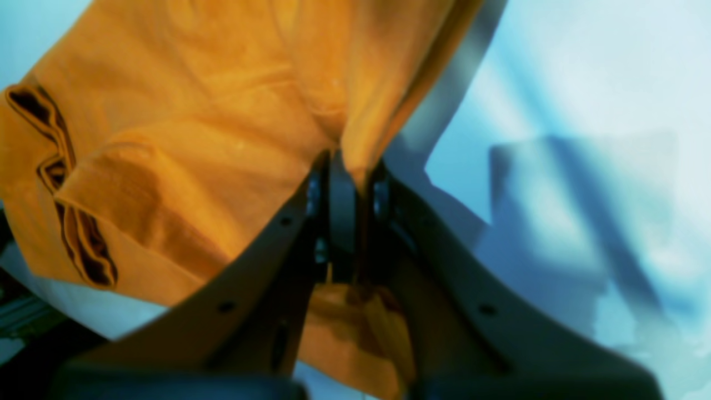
What's the camera depth reading for the surface at 214,118?

Its depth is about 0.129 m.

How much distance lies between the surface at 499,90 and the surface at 221,56, point to point?

Roughly 0.102 m.

Camera-to-surface at 499,90 range?

0.088 m, roughly.

I want to know how far the surface at 551,254 is from the camera.

Approximately 0.095 m.

Depth comparison between the surface at 221,56 and the surface at 464,278: which is farther?

the surface at 221,56

Is the surface at 590,95 at less than 0.18 m from the camera? (Y/N)

Y.

What's the distance from my viewpoint to the surface at 170,383?

Somewhere near 0.039 m.

Could you work out the distance between the surface at 214,118 and the surface at 590,95?

Straight line: 0.132 m.

